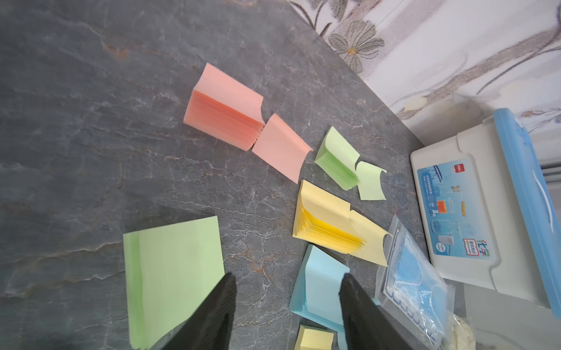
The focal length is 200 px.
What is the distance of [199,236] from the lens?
187 mm

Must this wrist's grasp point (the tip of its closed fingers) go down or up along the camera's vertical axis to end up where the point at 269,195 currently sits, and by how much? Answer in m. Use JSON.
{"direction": "up", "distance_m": 0.024}

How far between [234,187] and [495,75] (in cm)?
55.1

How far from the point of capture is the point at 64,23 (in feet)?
0.563

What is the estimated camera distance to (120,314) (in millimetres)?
155

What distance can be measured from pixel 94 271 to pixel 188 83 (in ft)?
0.607

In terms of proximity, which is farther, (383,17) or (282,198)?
(383,17)

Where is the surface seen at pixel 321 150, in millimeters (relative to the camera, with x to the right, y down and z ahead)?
(58, -34, 308)

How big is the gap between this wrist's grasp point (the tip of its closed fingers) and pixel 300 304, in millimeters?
153

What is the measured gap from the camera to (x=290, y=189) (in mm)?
271

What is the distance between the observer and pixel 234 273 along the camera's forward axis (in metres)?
0.208

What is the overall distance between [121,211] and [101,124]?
7.4 centimetres

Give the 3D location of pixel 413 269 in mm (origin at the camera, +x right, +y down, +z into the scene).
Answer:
(245, 174, 375)

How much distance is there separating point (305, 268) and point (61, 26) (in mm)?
327

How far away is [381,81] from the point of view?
1.454ft

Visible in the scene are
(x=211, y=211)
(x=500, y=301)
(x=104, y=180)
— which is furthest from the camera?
(x=500, y=301)

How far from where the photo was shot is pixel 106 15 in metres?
0.190

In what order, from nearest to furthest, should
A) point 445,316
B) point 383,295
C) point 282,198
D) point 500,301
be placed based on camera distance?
1. point 282,198
2. point 383,295
3. point 445,316
4. point 500,301

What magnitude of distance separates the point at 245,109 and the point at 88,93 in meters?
0.135

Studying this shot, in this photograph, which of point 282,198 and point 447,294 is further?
point 447,294

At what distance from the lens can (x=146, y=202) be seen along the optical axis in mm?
178

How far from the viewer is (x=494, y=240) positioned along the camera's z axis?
35.5 centimetres

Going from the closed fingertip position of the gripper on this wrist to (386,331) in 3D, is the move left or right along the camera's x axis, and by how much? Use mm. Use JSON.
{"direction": "right", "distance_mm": 32}

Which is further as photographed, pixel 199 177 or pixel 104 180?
pixel 199 177

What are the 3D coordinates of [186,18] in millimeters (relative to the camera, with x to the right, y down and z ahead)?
(-119, -175, 236)

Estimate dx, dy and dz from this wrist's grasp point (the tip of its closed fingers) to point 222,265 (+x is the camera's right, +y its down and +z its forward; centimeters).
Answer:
(-6.2, 3.6, 10.1)

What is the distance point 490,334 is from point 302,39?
2.659ft
